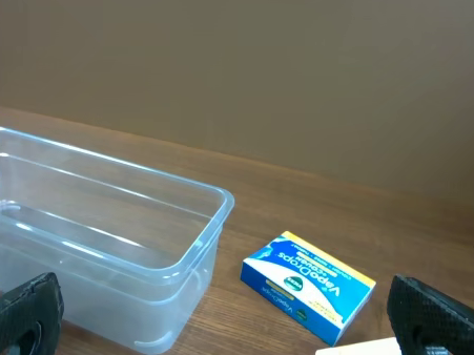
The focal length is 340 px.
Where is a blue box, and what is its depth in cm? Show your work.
Pixel: (311, 285)
Opposite edges: (263, 248), (354, 315)
Apparent size = √((354 − 263)² + (315 − 248)²) = 113 px
Physical size ≈ 11.0 cm
Depth = focal length × physical size ÷ apparent size = 340 × 11.0 ÷ 113 = 33.1 cm
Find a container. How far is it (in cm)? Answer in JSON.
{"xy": [103, 221], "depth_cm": 39.7}
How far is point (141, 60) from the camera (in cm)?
62.0
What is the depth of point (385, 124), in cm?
55.7
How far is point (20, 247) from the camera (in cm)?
26.4
